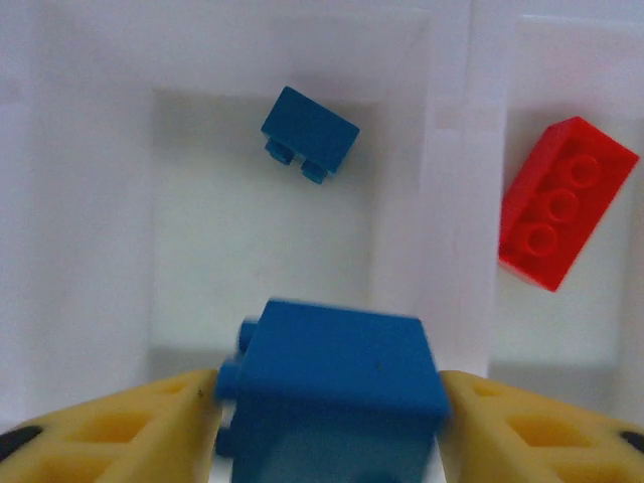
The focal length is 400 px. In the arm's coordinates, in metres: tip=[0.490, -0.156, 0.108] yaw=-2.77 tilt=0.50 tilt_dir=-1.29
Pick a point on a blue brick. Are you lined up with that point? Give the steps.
Blue brick: at (337, 367)
Spot straight below the gripper: (326, 364)
Offset right in the picture: about 0.001 m
Offset up in the picture: about 0.006 m
Picture right, in the arm's axes = (cos(yaw), sin(yaw)) = (cos(-2.77), sin(-2.77)) = (-0.932, -0.363)
Picture up, in the arm's axes = (-sin(yaw), cos(yaw)) = (0.363, -0.932)
Move = offset right * picture right + offset up * picture up = 0.001 * (-0.932, -0.363) + 0.006 * (0.363, -0.932) = (0.001, -0.006) m
Target = tip + move = (0.490, -0.156) + (0.001, -0.006) = (0.491, -0.162) m
Distance to move = sqrt(0.001^2 + (-0.006)^2) = 0.006 m
Lined up (within 0.02 m)? 0.006 < 0.02, so yes
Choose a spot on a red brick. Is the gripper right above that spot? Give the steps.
Red brick: at (566, 201)
Spot straight below the gripper: (326, 364)
Offset right in the picture: about 0.099 m
Offset up in the picture: about 0.046 m
Picture right, in the arm's axes = (cos(yaw), sin(yaw)) = (cos(-2.77), sin(-2.77)) = (-0.932, -0.363)
Picture up, in the arm's axes = (-sin(yaw), cos(yaw)) = (0.363, -0.932)
Move = offset right * picture right + offset up * picture up = 0.099 * (-0.932, -0.363) + 0.046 * (0.363, -0.932) = (-0.076, -0.079) m
Target = tip + move = (0.490, -0.156) + (-0.076, -0.079) = (0.414, -0.235) m
Distance to move = sqrt((-0.076)^2 + (-0.079)^2) = 0.110 m
Lined up (within 0.02 m)? 0.110 >= 0.02, so no
